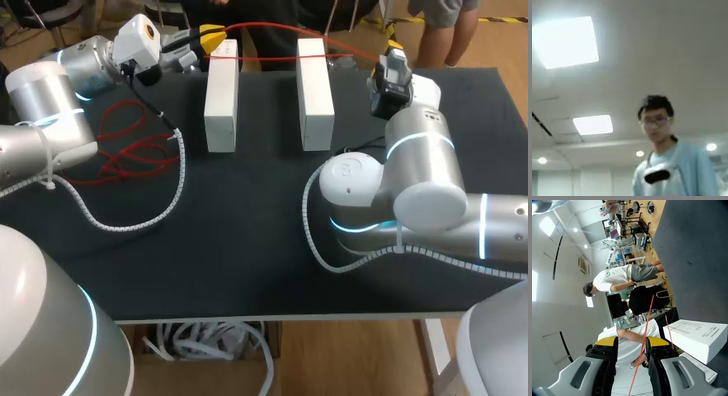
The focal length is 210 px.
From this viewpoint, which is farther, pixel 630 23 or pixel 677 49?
pixel 677 49

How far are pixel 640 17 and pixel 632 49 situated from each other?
0.411 meters

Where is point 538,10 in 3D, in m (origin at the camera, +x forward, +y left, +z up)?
(1.526, 0.749, 0.793)

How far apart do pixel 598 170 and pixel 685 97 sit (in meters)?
3.153

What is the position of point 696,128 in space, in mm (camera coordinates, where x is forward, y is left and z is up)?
(3892, -1328, -572)

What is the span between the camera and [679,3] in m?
1.658

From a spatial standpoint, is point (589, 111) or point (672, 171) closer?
point (672, 171)

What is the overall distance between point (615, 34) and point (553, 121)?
74.35 inches

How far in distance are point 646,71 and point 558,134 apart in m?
2.085

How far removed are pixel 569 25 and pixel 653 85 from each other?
4.481 feet

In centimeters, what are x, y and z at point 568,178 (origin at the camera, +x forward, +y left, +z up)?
(479.8, 158.6, -203.2)

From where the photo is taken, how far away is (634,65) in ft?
7.600

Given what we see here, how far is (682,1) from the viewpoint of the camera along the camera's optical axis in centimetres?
164.4

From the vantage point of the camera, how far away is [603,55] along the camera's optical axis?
2130 millimetres

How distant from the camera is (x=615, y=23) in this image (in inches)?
71.23

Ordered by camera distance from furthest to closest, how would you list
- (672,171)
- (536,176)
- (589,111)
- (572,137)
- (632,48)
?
1. (536,176)
2. (572,137)
3. (589,111)
4. (632,48)
5. (672,171)

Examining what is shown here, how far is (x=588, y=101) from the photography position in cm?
279.6

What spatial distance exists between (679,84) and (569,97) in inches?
57.67

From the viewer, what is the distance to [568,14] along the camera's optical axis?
1.633m

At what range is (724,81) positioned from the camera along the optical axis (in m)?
2.674

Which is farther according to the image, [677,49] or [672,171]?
[677,49]

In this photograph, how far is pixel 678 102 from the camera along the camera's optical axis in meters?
3.064

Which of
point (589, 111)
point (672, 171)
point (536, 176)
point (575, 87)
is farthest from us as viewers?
point (536, 176)
